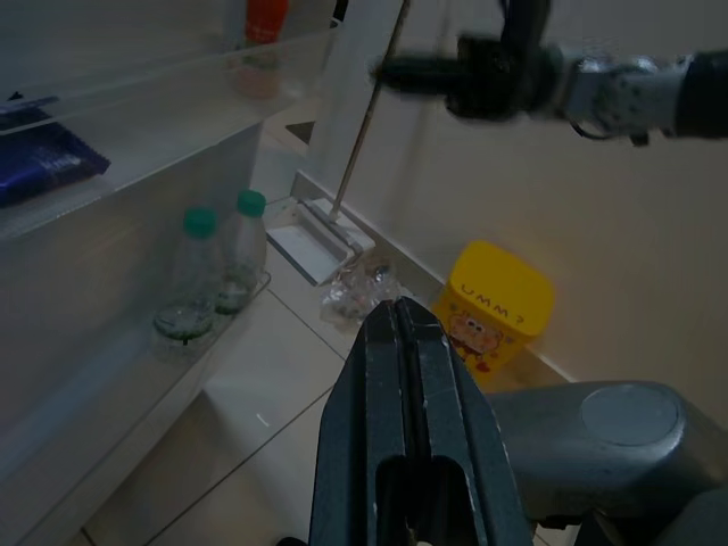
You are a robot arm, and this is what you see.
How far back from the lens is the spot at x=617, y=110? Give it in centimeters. 35.3
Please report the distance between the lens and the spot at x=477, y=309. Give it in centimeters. 86.1
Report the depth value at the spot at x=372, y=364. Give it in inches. 3.0
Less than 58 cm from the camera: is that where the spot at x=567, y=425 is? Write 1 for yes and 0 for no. 1
